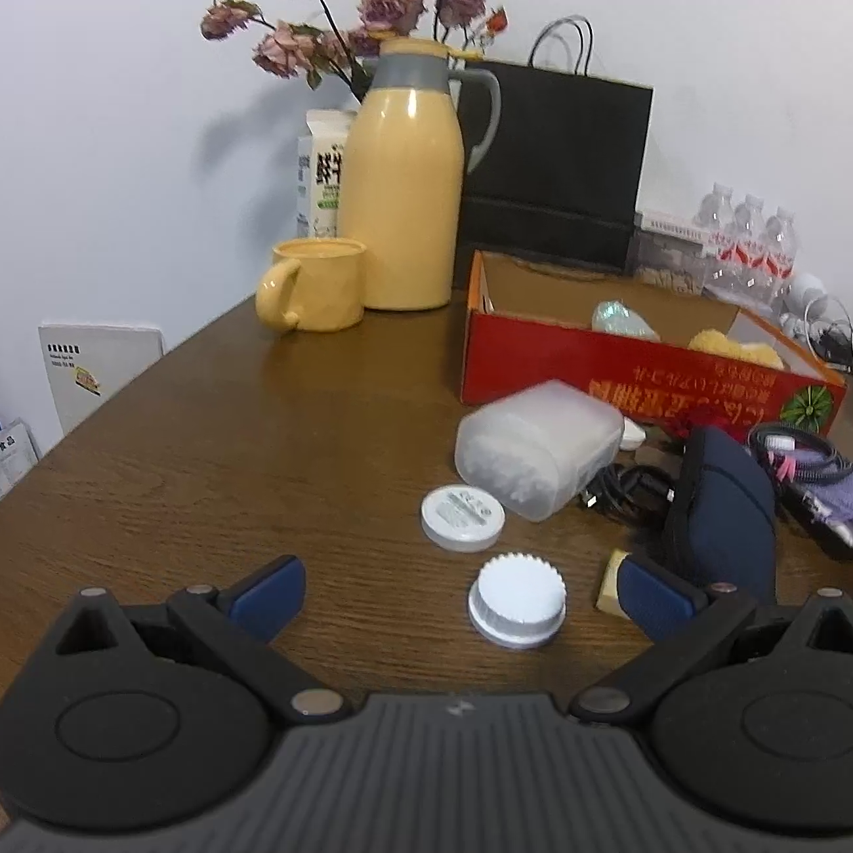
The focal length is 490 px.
[request] If this photo were printed on clear film and viewed from the back, would the yellow mug be on the left or right of the white ribbed cap at x=518, y=596?
[reply] Right.
[request] If a visual-servo error is the yellow mug's pixel position minus the white ribbed cap at x=518, y=596's, does the x part of that error point left or right?
[reply] Left.
[request] If the white ribbed cap at x=518, y=596 were set centered on the yellow mug, would some of the yellow mug still show around it when seen from above?
[reply] Yes.
[request] Claim one: the white ribbed cap at x=518, y=596 is bigger than the yellow mug. Claim two: the yellow mug is bigger than the white ribbed cap at x=518, y=596. Which claim is true, claim two or claim one?
[reply] Claim two.
[request] If the photo were read like a map with north at the top, which of the white ribbed cap at x=518, y=596 or the yellow mug would be further north?
[reply] The yellow mug.
